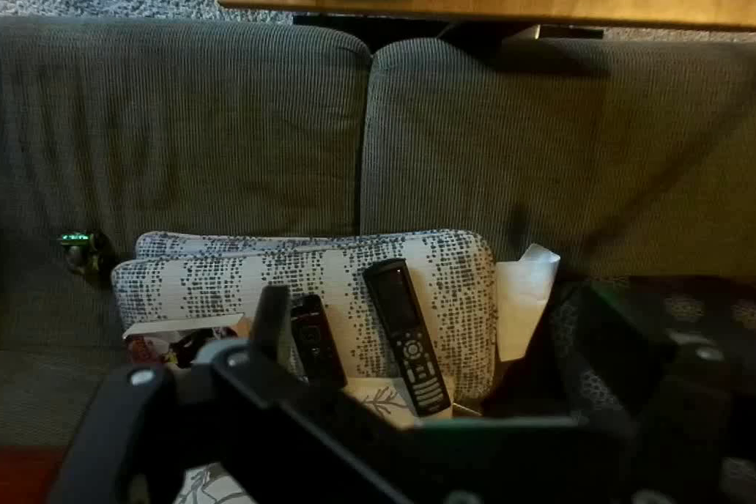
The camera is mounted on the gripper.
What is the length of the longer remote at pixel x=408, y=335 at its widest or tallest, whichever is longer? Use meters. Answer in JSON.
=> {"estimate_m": 0.222}
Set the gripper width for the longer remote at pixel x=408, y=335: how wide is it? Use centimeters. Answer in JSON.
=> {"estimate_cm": 5.9}
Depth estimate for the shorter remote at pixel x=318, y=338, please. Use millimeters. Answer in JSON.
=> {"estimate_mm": 748}
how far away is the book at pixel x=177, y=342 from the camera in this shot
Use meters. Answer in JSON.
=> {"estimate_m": 0.768}
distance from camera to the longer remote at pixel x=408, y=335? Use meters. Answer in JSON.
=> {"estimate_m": 0.741}
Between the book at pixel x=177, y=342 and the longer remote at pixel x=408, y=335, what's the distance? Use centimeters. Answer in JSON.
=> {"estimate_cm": 32.8}
